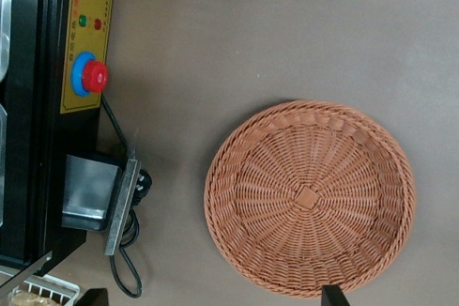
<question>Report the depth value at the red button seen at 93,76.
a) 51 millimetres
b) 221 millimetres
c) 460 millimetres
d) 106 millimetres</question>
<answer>c</answer>
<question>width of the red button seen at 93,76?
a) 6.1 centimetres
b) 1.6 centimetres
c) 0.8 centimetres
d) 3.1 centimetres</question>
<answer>d</answer>
